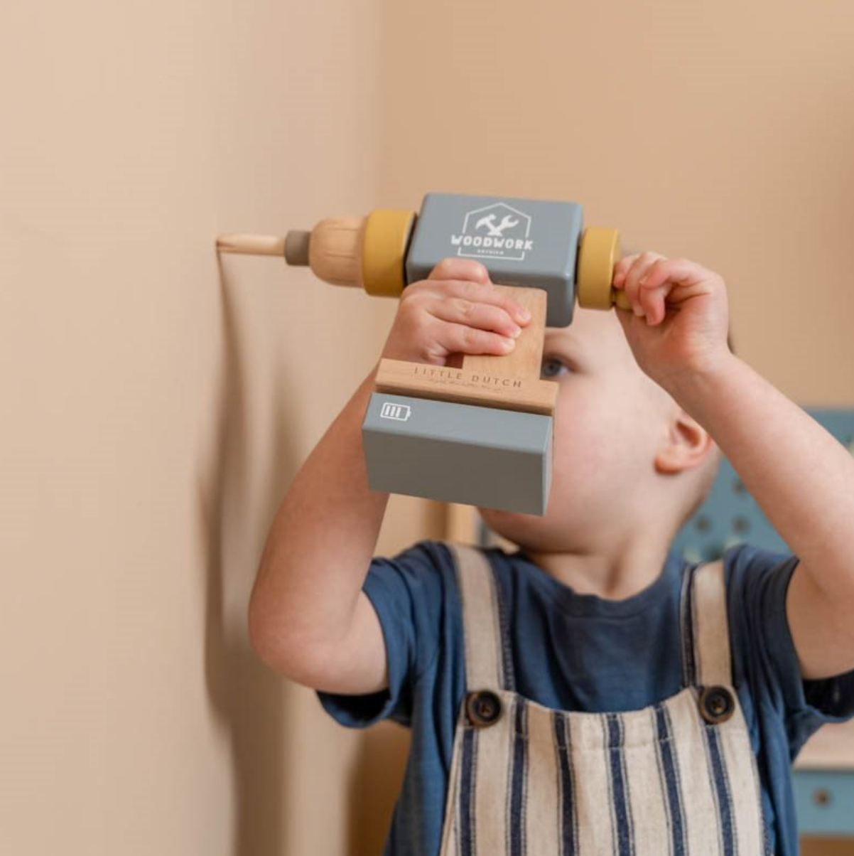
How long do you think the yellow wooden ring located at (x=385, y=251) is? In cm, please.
Maybe 4.7 cm.
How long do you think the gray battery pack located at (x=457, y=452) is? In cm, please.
Maybe 8.8 cm.
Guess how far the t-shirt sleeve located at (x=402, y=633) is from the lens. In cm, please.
The t-shirt sleeve located at (x=402, y=633) sits about 102.1 cm away.
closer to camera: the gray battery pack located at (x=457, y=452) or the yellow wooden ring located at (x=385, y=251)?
The gray battery pack, it seems.
